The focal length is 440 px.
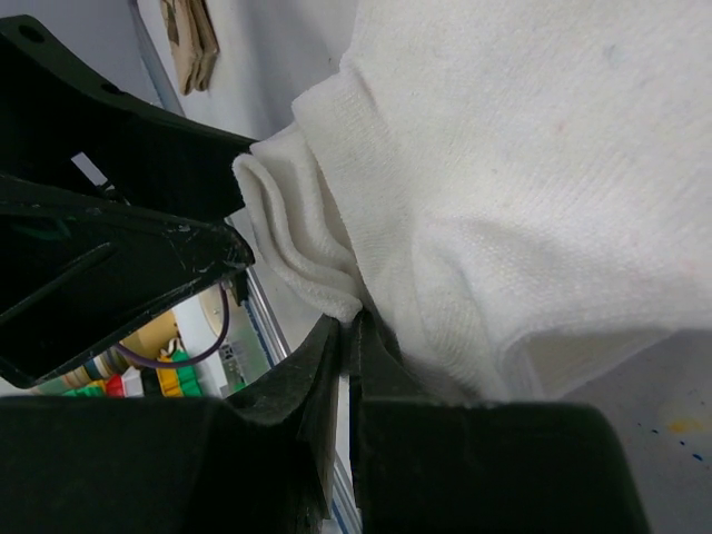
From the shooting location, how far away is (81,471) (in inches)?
1.20

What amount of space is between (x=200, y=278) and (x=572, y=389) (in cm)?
9.8

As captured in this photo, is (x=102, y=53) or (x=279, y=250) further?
(x=102, y=53)

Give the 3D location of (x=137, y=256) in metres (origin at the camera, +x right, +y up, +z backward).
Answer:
(-0.064, 0.002, -0.123)

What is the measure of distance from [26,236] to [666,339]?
0.496 ft

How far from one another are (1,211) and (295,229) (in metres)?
0.077

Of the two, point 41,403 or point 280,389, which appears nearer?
point 41,403

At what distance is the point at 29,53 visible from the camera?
155mm

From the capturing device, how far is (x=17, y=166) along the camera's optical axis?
156 millimetres

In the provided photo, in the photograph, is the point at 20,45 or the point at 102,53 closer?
the point at 20,45

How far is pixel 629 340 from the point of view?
0.210 feet

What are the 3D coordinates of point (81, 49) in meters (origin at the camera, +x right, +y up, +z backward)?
(-0.351, 0.267, -0.536)

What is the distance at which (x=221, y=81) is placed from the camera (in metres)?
0.246

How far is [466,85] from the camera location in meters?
0.075

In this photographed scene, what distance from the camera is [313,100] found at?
107 mm

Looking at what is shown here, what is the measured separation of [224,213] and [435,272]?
0.119 m

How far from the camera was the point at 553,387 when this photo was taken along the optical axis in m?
0.078

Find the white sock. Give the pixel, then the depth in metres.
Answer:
(478, 167), 0.079 metres
